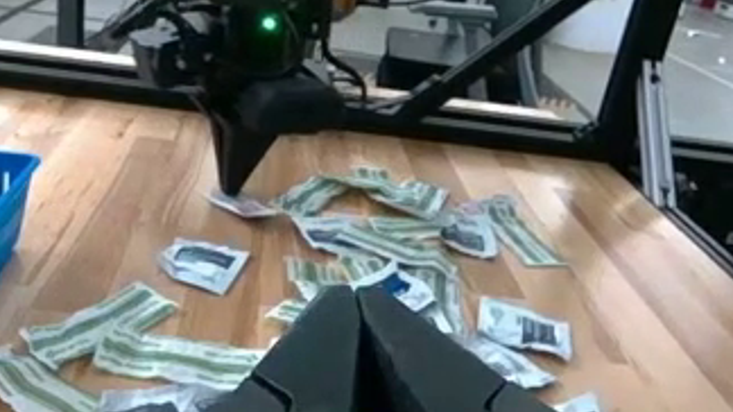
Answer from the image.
distance from camera to the spot at 537,340	448 millimeters
distance from camera to the spot at 193,182	578 millimeters
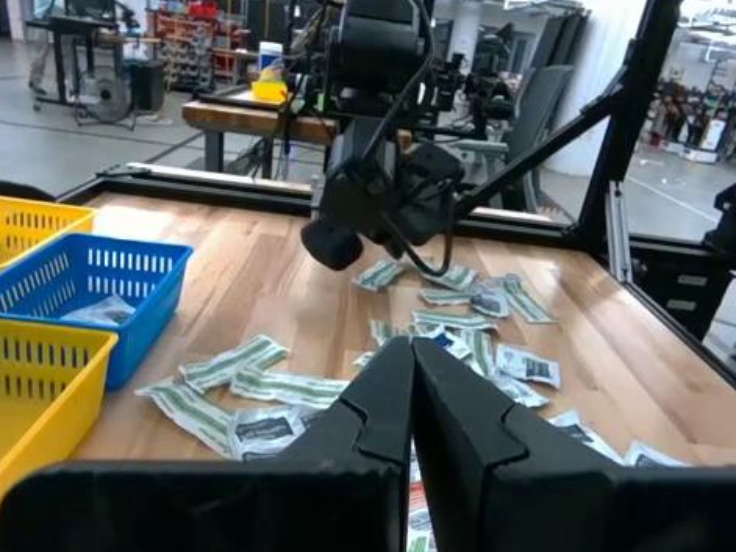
distance from camera to the spot at 136,41	4333 millimeters
distance from camera to the spot at 494,429	66 millimeters
